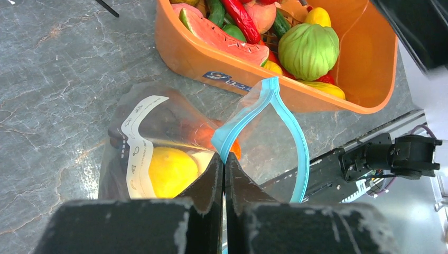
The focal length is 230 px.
Could you tell me the width of the green cabbage? Use cm. Leave out the unit.
9.3
What's the length of the vector from the green cabbage at (308, 43) to the orange bin at (363, 71)? Use cm. Leave out the unit.
14.6
Can you tell me which is farther away, the red pepper at (243, 23) or the orange bin?
orange bin
